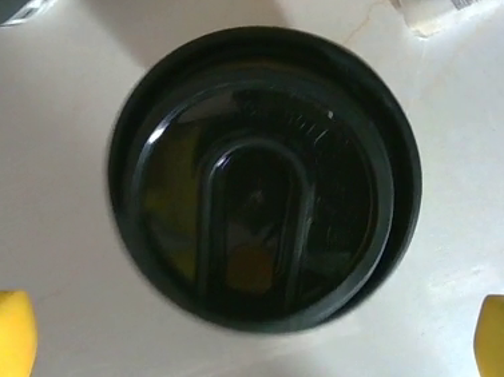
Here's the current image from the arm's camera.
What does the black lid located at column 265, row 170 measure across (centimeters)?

8 centimetres

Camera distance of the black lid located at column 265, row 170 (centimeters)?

13 centimetres

